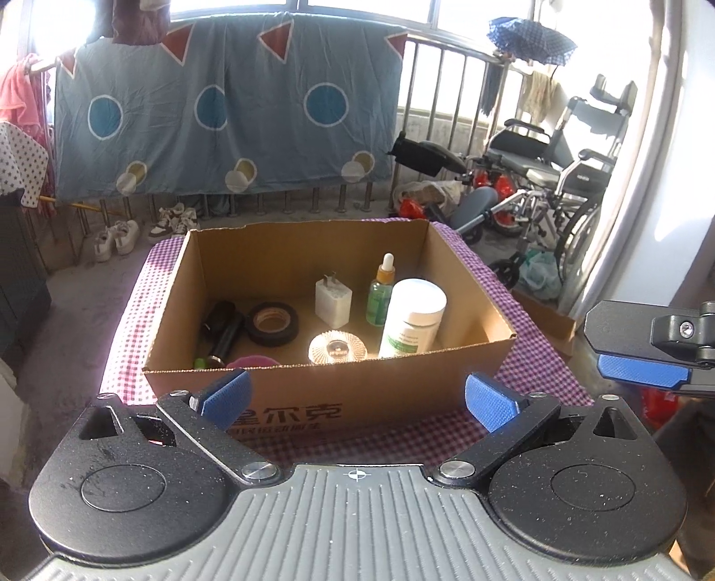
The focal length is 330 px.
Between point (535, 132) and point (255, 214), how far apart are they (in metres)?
1.476

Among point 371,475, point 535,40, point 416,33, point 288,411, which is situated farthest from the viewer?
point 416,33

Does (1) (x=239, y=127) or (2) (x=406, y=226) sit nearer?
(2) (x=406, y=226)

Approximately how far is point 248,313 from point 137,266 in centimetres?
115.0

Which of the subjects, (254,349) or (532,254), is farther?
(532,254)

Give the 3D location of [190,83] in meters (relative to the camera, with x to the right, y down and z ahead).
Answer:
(-0.712, -0.899, 1.088)

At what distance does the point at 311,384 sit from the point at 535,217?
1.156 meters

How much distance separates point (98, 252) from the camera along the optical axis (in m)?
1.160

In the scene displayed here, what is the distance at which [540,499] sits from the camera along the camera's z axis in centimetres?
4.7

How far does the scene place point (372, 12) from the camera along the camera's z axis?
1246 millimetres

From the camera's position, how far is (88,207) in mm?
1232

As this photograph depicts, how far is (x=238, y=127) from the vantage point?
4.222 ft

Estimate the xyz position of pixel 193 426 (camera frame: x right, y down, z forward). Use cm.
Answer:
(-4.3, 3.4, 7.6)

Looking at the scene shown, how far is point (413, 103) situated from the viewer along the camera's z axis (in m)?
1.480

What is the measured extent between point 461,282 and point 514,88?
6.044 feet

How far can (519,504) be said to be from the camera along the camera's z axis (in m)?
0.047

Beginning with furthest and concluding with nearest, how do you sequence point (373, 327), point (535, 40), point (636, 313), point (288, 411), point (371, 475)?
1. point (535, 40)
2. point (373, 327)
3. point (288, 411)
4. point (636, 313)
5. point (371, 475)

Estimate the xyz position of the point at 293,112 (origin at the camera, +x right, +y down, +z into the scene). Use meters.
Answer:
(-0.289, -0.816, 1.322)

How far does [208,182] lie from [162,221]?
0.936ft

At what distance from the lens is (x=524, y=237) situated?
1.149m

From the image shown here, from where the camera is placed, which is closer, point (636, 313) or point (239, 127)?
point (636, 313)

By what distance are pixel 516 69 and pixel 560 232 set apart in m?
1.070

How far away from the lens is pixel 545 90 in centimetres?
150.8
